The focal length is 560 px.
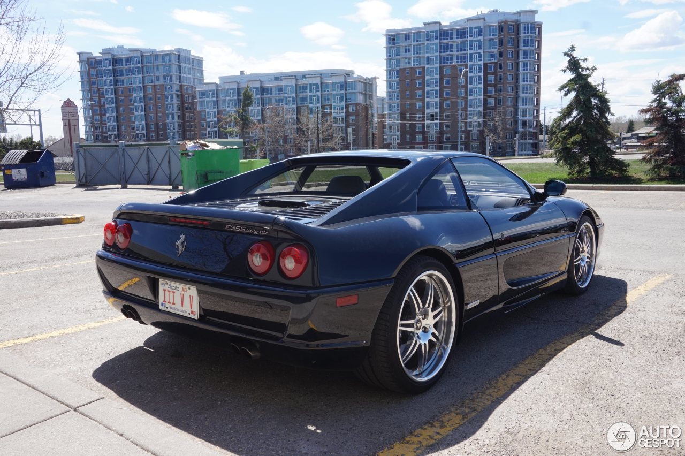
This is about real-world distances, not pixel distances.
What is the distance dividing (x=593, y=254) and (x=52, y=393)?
471 centimetres

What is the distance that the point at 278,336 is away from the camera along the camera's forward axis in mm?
2672

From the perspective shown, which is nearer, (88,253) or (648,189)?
(88,253)

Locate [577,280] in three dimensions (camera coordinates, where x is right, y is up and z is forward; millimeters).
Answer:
(2179, -488, 5145)

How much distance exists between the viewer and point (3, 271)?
6.36 meters

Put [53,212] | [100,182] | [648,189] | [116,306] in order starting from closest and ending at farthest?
[116,306]
[53,212]
[648,189]
[100,182]

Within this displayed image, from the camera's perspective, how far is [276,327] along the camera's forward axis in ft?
8.77

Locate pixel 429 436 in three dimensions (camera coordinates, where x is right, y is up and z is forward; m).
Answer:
(0.41, -0.97, 2.59)

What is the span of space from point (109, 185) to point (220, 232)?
28804 mm

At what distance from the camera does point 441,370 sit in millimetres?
3230

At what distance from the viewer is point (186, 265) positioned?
3018mm

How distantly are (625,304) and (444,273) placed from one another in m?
2.49

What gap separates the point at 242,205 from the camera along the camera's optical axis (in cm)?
373

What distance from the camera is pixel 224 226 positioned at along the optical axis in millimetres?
2904

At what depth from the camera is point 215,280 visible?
112 inches

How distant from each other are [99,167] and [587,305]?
1117 inches

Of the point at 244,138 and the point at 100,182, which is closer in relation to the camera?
the point at 100,182

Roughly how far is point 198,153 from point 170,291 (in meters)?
17.8

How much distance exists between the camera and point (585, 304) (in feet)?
15.9

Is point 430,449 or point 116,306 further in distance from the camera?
point 116,306

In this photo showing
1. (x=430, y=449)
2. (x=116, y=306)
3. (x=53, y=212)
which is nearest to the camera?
(x=430, y=449)

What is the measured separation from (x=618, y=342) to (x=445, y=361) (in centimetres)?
144

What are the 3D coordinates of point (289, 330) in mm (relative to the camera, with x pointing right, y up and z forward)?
(-250, -486, 2633)
